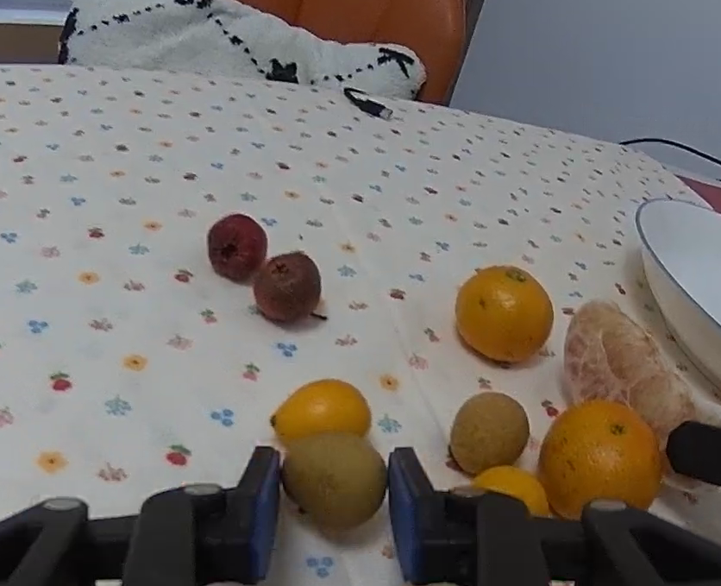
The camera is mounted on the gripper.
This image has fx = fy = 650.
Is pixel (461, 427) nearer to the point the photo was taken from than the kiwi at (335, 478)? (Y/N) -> N
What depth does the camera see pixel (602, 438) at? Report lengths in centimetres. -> 18.8 cm
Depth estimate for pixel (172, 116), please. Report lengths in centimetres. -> 37.7 cm
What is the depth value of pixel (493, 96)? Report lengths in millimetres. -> 1723 mm
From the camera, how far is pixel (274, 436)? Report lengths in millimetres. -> 197 mm
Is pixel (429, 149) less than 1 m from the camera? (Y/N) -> Y
